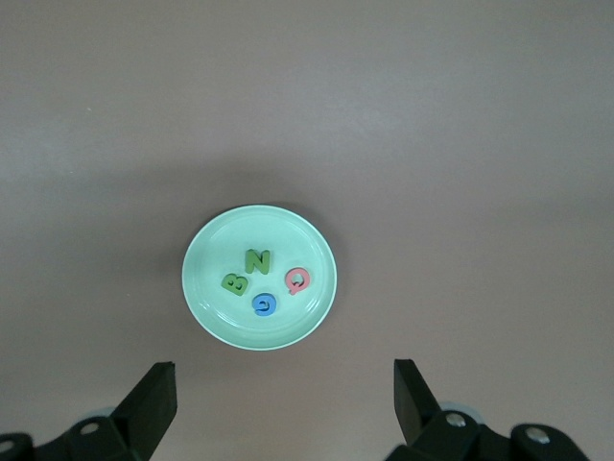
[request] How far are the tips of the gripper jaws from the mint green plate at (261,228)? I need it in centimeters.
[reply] Estimated at 33 cm.
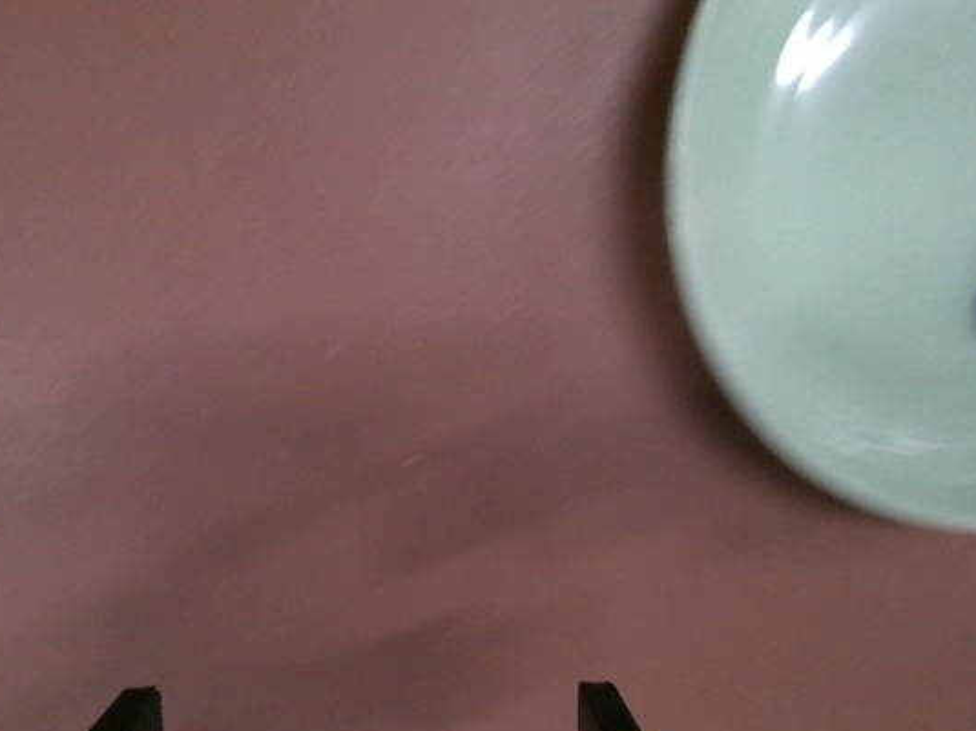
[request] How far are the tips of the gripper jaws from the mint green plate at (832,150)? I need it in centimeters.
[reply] Estimated at 19 cm.
